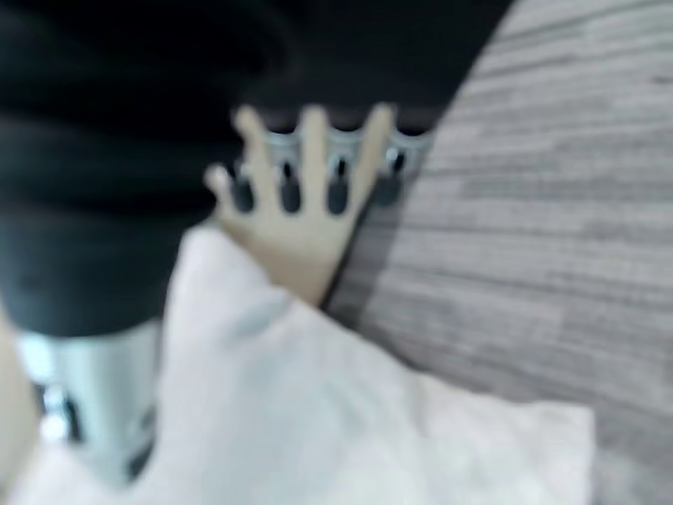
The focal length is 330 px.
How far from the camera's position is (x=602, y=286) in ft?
1.200

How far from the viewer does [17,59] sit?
0.156 feet

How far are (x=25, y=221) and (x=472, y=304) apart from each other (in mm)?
446

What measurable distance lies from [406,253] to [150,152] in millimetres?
481

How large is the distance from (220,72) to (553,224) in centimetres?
48.0

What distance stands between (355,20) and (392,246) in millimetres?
483

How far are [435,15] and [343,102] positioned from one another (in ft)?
0.080

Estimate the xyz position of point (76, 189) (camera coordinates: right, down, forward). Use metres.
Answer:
(-0.047, -0.015, 0.064)

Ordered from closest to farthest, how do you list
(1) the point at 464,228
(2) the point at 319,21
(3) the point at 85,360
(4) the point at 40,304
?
(2) the point at 319,21 → (4) the point at 40,304 → (3) the point at 85,360 → (1) the point at 464,228

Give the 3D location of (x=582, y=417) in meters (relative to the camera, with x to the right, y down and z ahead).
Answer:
(0.246, 0.140, 0.313)

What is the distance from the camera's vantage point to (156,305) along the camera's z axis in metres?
0.121

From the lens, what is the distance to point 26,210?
2.59 inches

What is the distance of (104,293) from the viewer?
8.8 centimetres

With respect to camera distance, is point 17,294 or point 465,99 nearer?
point 17,294

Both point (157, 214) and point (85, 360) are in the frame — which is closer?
point (157, 214)

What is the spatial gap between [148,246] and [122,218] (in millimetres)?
11

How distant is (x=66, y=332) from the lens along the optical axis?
9.4cm

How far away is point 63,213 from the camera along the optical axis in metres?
0.066

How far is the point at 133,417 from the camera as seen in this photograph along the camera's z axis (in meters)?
0.150

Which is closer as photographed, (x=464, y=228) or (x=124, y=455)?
(x=124, y=455)

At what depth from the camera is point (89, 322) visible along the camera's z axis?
0.093 meters

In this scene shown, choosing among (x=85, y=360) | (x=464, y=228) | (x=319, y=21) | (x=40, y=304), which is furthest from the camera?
(x=464, y=228)

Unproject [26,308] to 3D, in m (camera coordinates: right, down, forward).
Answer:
(-0.078, 0.011, 0.088)
